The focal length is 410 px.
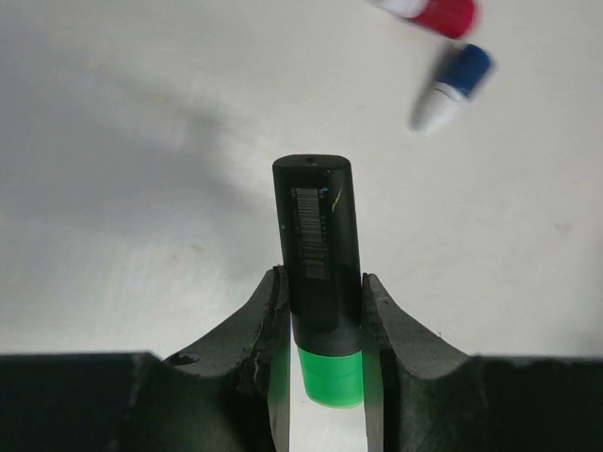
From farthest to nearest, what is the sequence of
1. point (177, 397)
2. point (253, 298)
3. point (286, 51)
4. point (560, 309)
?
point (560, 309) → point (286, 51) → point (253, 298) → point (177, 397)

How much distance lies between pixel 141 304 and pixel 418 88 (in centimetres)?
17.4

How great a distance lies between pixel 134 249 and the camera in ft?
0.587

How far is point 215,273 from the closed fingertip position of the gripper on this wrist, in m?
0.072

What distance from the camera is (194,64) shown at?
0.166m

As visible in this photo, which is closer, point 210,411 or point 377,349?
point 210,411

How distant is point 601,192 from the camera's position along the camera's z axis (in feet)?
1.089

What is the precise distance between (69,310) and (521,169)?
278 millimetres

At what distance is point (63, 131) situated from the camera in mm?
155

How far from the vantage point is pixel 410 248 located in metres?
0.250

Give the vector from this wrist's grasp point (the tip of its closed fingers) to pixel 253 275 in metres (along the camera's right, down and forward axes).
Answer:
(-0.034, 0.005, 0.059)

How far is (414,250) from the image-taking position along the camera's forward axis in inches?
9.93

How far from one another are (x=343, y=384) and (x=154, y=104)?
0.128 m

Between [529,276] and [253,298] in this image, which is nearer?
[253,298]

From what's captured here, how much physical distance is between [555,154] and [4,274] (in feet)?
1.087

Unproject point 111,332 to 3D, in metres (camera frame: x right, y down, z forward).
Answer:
(-0.083, 0.047, 0.186)

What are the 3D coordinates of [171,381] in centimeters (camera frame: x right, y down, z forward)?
(-1.2, 1.5, 4.0)

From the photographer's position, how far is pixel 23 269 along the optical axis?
0.164m

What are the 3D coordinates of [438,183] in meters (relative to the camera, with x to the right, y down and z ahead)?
(0.084, -0.026, 0.243)

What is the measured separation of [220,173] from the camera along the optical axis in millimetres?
184

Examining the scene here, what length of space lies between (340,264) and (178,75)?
0.101m

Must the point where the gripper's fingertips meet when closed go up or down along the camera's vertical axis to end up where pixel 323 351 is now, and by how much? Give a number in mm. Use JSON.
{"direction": "down", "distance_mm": 22}

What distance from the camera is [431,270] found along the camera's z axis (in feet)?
0.874

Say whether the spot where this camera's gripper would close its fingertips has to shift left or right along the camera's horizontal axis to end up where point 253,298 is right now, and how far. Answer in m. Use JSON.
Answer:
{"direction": "left", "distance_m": 0.024}

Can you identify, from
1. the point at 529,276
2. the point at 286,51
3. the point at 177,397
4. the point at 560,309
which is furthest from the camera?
the point at 560,309

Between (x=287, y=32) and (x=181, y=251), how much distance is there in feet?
0.350

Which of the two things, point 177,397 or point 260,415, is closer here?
point 177,397
